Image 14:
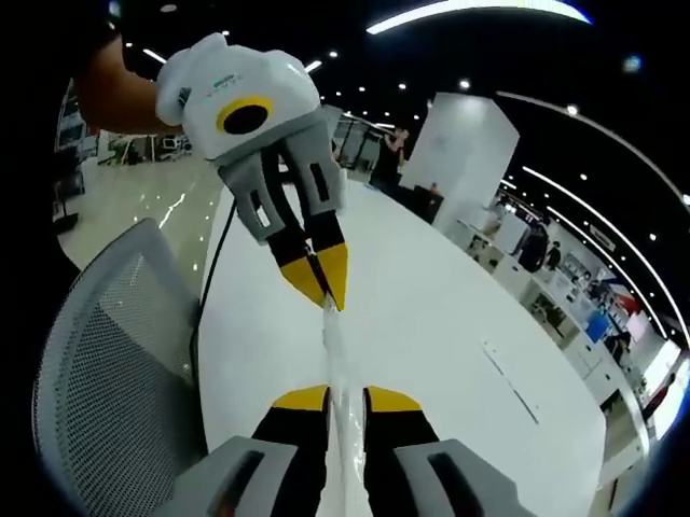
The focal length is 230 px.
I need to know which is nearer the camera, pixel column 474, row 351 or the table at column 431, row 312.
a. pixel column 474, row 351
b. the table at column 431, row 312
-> a. pixel column 474, row 351
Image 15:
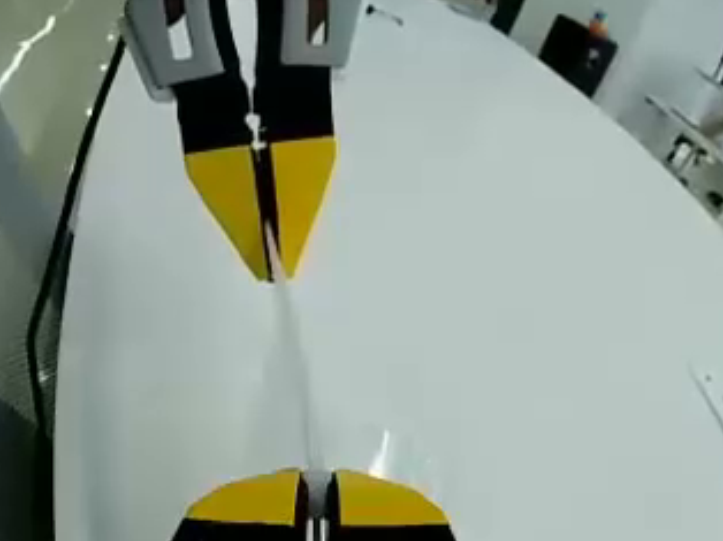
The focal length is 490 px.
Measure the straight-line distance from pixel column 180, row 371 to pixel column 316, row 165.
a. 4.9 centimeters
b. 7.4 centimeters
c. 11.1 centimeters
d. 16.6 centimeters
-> d. 16.6 centimeters
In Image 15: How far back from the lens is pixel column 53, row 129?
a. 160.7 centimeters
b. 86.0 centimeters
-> a. 160.7 centimeters
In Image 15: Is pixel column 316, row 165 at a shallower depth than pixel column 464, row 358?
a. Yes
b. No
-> a. Yes
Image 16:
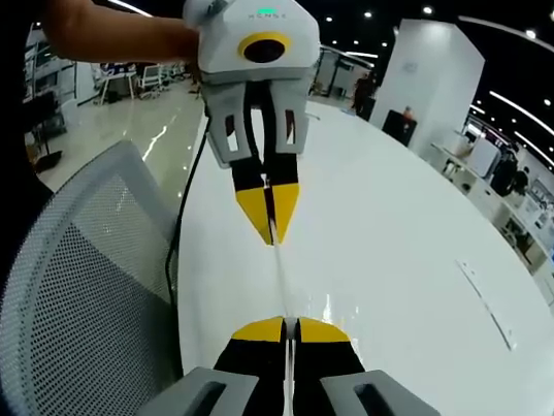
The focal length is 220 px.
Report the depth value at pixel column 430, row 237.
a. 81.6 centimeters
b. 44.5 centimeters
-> b. 44.5 centimeters
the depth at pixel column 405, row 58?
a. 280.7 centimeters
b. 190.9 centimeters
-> b. 190.9 centimeters
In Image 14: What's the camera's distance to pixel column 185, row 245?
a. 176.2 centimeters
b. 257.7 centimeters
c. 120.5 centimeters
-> a. 176.2 centimeters
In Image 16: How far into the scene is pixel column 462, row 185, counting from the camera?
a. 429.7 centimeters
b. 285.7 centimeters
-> b. 285.7 centimeters
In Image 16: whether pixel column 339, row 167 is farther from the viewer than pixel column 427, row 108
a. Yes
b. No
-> b. No
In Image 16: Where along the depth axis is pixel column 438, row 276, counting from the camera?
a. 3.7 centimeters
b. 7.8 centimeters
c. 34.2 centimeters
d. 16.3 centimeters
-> c. 34.2 centimeters
